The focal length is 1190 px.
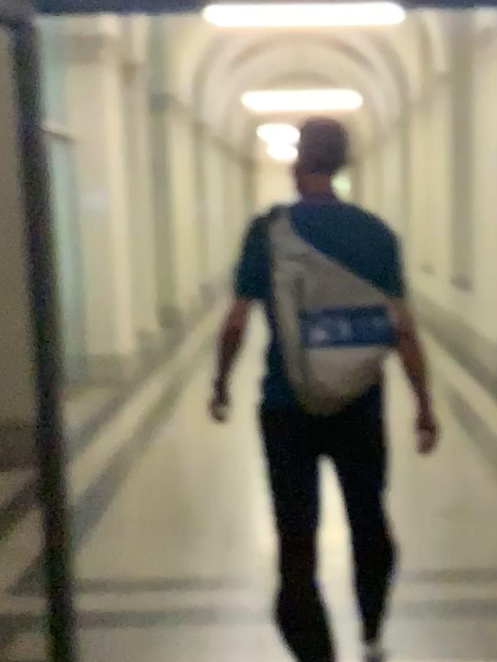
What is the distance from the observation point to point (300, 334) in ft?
11.3

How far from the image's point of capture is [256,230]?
3.57 metres

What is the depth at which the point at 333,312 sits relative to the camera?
11.3 feet

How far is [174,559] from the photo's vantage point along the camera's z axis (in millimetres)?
4988

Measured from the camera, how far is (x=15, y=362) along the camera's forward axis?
435 cm

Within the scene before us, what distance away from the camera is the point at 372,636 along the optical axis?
353 cm

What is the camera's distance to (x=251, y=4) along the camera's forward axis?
3669mm

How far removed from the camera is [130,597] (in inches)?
181
